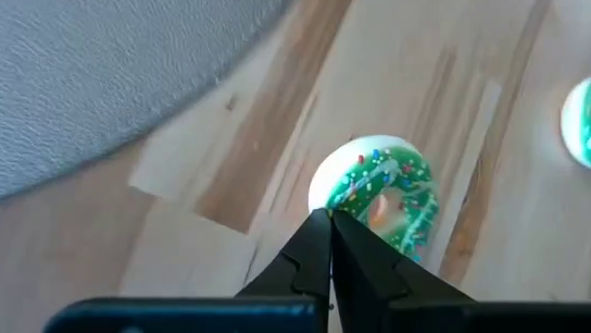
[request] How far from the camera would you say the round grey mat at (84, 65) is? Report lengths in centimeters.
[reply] Roughly 11.2 centimeters.
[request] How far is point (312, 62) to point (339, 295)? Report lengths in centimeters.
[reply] About 8.9 centimeters.
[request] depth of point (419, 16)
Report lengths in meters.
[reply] Maybe 0.158 meters.
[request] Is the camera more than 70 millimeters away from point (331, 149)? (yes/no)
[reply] yes
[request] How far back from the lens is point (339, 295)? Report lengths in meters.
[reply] It's 0.089 meters away.
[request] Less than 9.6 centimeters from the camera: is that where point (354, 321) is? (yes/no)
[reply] yes
